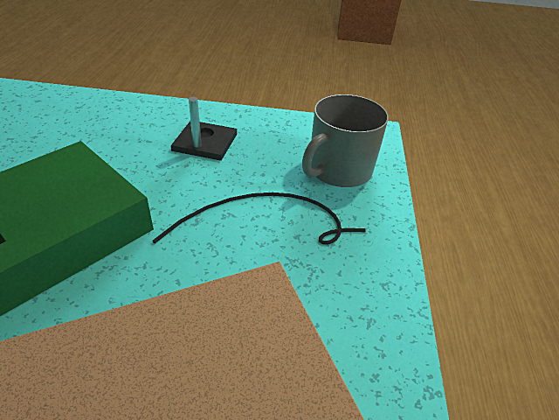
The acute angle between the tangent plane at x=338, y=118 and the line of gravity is 1 degree.
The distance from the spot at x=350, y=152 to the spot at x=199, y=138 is 18.6 cm.
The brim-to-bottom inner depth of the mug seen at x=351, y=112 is 6.9 cm.
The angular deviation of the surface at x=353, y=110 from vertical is 0 degrees.
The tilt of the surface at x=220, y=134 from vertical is 90 degrees.
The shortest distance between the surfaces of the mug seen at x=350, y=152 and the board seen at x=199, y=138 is 10.4 cm.
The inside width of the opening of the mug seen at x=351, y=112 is 8.0 cm.
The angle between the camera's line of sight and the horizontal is 43 degrees.
